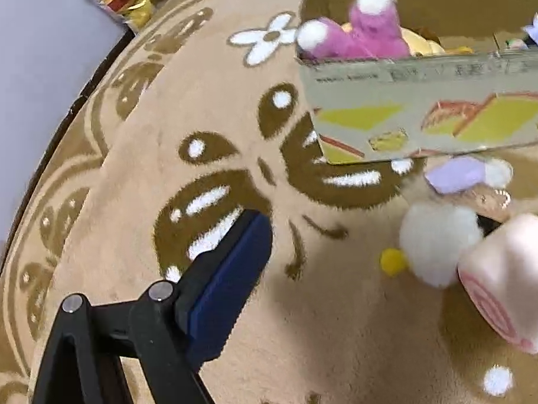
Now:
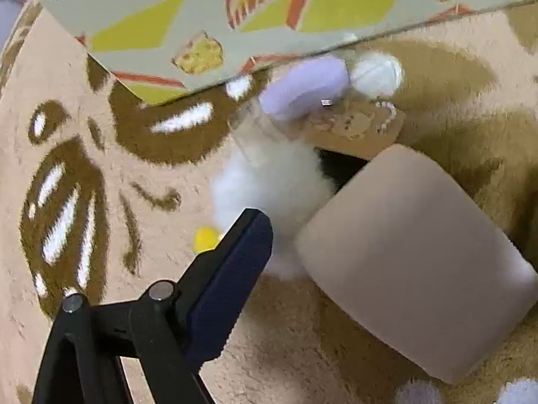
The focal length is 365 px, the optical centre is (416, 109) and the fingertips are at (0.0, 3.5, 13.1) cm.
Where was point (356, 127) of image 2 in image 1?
[489, 203]
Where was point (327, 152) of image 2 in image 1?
[478, 215]
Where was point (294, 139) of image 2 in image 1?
[457, 205]
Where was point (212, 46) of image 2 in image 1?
[400, 137]
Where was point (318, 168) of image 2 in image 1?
[476, 223]
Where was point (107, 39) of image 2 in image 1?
[336, 115]
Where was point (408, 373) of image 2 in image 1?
[495, 361]
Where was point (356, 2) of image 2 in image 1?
[496, 127]
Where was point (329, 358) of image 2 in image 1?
[445, 346]
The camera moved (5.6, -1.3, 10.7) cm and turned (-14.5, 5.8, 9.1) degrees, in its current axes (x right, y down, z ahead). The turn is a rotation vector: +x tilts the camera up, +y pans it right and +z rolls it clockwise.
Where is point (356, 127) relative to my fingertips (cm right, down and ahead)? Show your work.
In image 1: (489, 203)
Lens distortion: small
With the camera's turn undone = (489, 203) rotated by (14.5, -5.8, -9.1) degrees = (456, 99)
Shift in x = 456 - 356 = 100 px
Pixels from centre = 456 - 416 = 40 px
Depth = (focal length × move right - pixels from centre × move ahead) / shift = (365 × 5.6 - 40 × 10.7) / 100 = (2044 - 428) / 100 = 1616 / 100 = 16.2 cm
Right of the camera = (x - centre x) × depth / focal length = (356 - 416) × 16.2 / 365 = -2.7 cm
Down from the camera = (y - centre y) × depth / focal length = (127 - 109) × 16.2 / 365 = 0.8 cm
Offset = (right, down, depth) - fingertips = (-2.7, 0.8, 16.2) - (0.0, 3.5, 13.1) = (-2.7, -2.7, 3.1) cm
Between the fingers? no
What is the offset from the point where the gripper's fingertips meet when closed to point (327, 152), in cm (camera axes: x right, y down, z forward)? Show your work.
In image 1: (478, 215)
Lens distortion: small
With the camera's turn undone = (478, 215) rotated by (14.5, -5.8, -9.1) degrees = (447, 112)
Shift in x = 447 - 327 = 120 px
Pixels from centre = 447 - 416 = 31 px
Depth = (focal length × move right - pixels from centre × move ahead) / shift = (365 × 5.6 - 31 × 10.7) / 120 = (2044 - 331.7) / 120 = 1712.3 / 120 = 14.3 cm
Right of the camera = (x - centre x) × depth / focal length = (327 - 416) × 14.3 / 365 = -3.5 cm
Down from the camera = (y - centre y) × depth / focal length = (152 - 109) × 14.3 / 365 = 1.7 cm
Offset = (right, down, depth) - fingertips = (-3.5, 1.7, 14.3) - (0.0, 3.5, 13.1) = (-3.5, -1.8, 1.2) cm
Between the fingers? no
